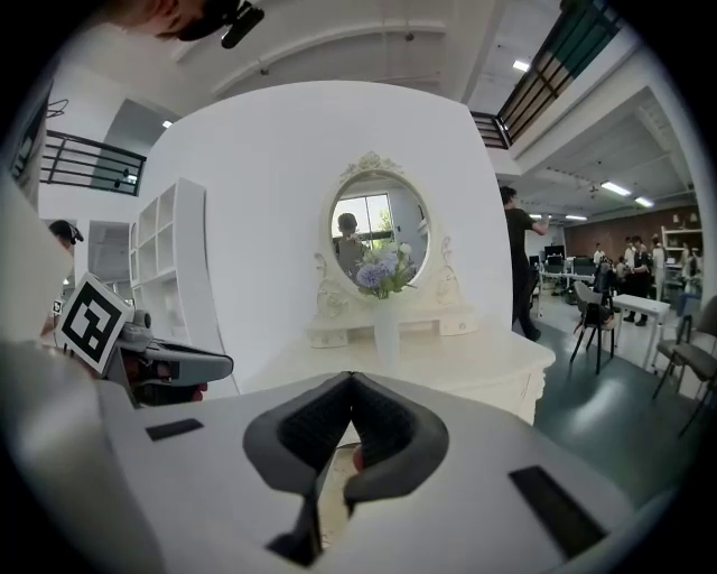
the point at (210, 322) vs the point at (407, 214) closest = the point at (407, 214)
the point at (247, 175) vs the point at (484, 241) closest = the point at (484, 241)
direct distance the point at (210, 322)–the point at (295, 323) = 27.2 inches
direct distance the point at (289, 174)–the point at (484, 241) = 40.7 inches
measured depth of the point at (327, 309) = 30.6 inches
real distance the point at (247, 175) to the point at (327, 309) = 37.1 inches
